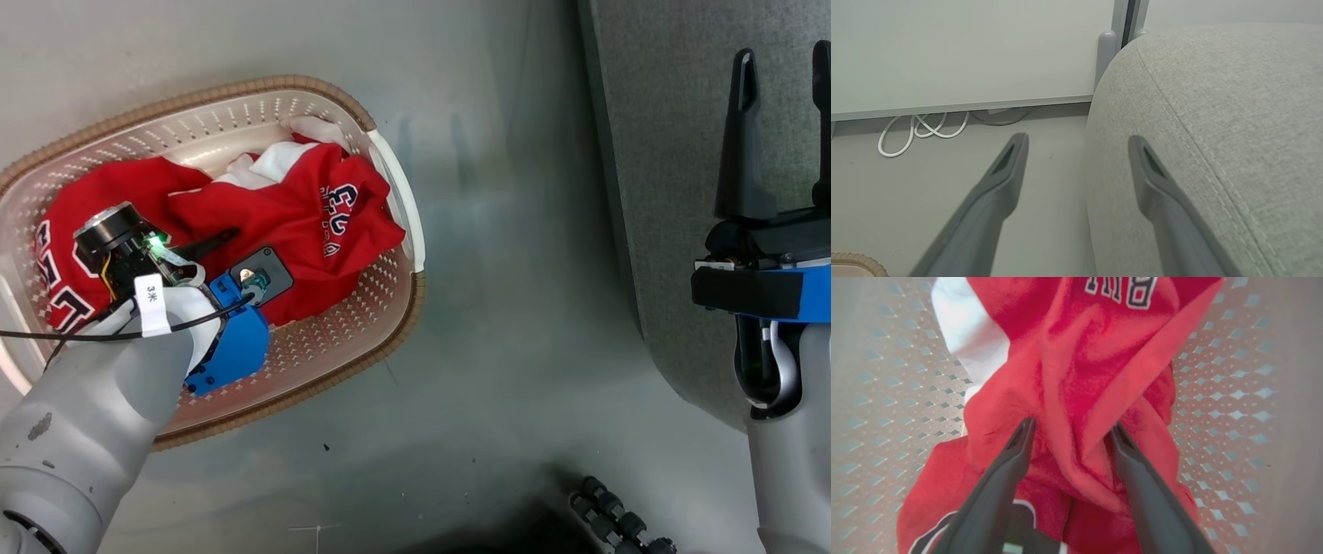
The surface at (1000, 88) sits 57 centimetres from the camera.
Between the surface at (897, 24) and the surface at (981, 13), the distance is 15 centimetres.
Depth-wise, the surface at (930, 140) exceeds the surface at (897, 24) by 17 centimetres.
